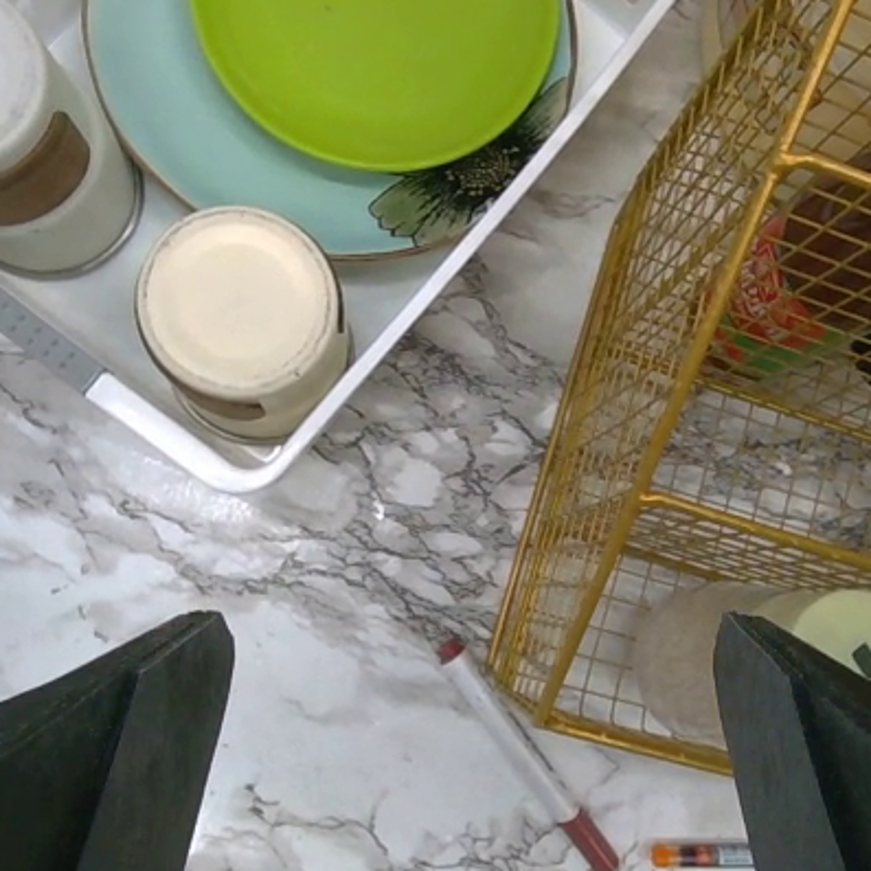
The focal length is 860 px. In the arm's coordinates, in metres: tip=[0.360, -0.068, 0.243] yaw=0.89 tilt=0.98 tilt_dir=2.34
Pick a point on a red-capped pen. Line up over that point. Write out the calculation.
Red-capped pen: at (514, 749)
Where the gripper would land: (398, 619)
Error right in the picture: about 0.050 m
Error up in the picture: about -0.055 m
Picture right, in the arm's axes = (cos(yaw), sin(yaw)) = (cos(0.89), sin(0.89)) = (0.629, 0.777)
Picture up, in the arm's axes = (-sin(yaw), cos(yaw)) = (-0.777, 0.629)
Move = error right * picture right + error up * picture up = 0.050 * (0.629, 0.777) + (-0.055) * (-0.777, 0.629) = (0.074, 0.004) m
Goal = tip + move = (0.360, -0.068) + (0.074, 0.004) = (0.434, -0.064) m
Distance to move = sqrt(0.074^2 + 0.004^2) = 0.074 m
Lined up to begin with (within 0.02 m)? 0.074 >= 0.02, so no
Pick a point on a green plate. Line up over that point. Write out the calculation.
Green plate: at (385, 66)
Where the gripper would land: (398, 619)
Error right in the picture: about -0.011 m
Error up in the picture: about 0.236 m
Picture right, in the arm's axes = (cos(yaw), sin(yaw)) = (cos(0.89), sin(0.89)) = (0.629, 0.777)
Picture up, in the arm's axes = (-sin(yaw), cos(yaw)) = (-0.777, 0.629)
Move = error right * picture right + error up * picture up = -0.011 * (0.629, 0.777) + 0.236 * (-0.777, 0.629) = (-0.190, 0.140) m
Goal = tip + move = (0.360, -0.068) + (-0.190, 0.140) = (0.170, 0.072) m
Distance to move = sqrt((-0.190)^2 + 0.140^2) = 0.236 m
Lined up to begin with (within 0.02 m)? 0.236 >= 0.02, so no
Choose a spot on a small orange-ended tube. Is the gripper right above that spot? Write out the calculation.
Small orange-ended tube: at (705, 854)
Where the gripper would land: (398, 619)
Error right in the picture: about 0.136 m
Error up in the picture: about -0.104 m
Picture right, in the arm's axes = (cos(yaw), sin(yaw)) = (cos(0.89), sin(0.89)) = (0.629, 0.777)
Picture up, in the arm's axes = (-sin(yaw), cos(yaw)) = (-0.777, 0.629)
Move = error right * picture right + error up * picture up = 0.136 * (0.629, 0.777) + (-0.104) * (-0.777, 0.629) = (0.166, 0.040) m
Goal = tip + move = (0.360, -0.068) + (0.166, 0.040) = (0.526, -0.028) m
Distance to move = sqrt(0.166^2 + 0.040^2) = 0.171 m
Lined up (within 0.02 m)? 0.171 >= 0.02, so no
